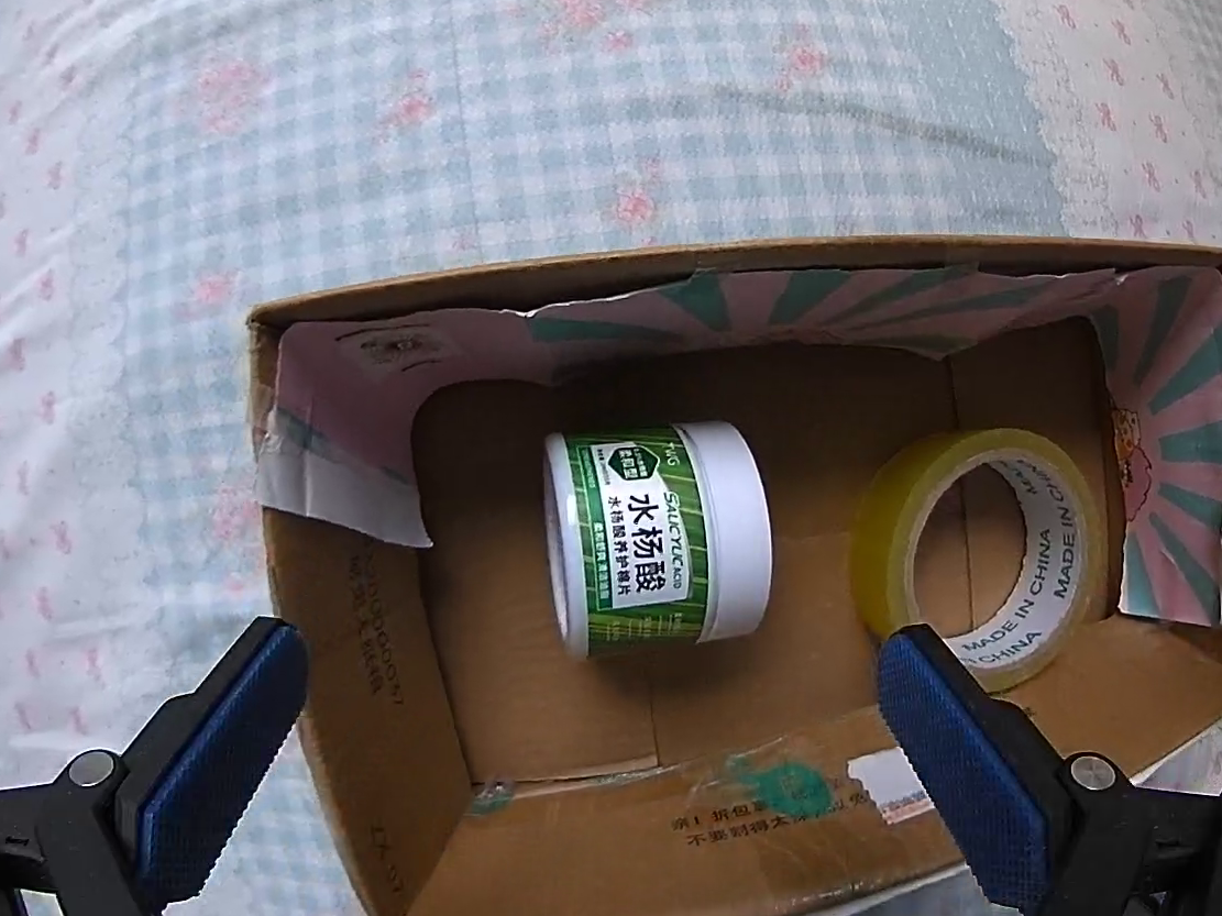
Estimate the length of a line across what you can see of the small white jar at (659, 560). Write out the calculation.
Real span ≈ 5.7 cm
Edges: (650, 428), (666, 640)
Span in pixels = √((666 - 650)² + (640 - 428)²) = 213 px
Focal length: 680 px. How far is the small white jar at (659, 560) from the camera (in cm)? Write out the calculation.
Distance = focal length × real span / span in pixels = 680 × 5.7 / 213 = 18.2 cm
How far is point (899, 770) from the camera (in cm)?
18.3
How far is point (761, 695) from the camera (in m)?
0.234
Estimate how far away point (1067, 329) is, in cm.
23.7
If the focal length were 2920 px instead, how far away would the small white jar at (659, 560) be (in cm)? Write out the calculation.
Distance = focal length × real span / span in pixels = 2920 × 5.7 / 213 = 78.1 cm
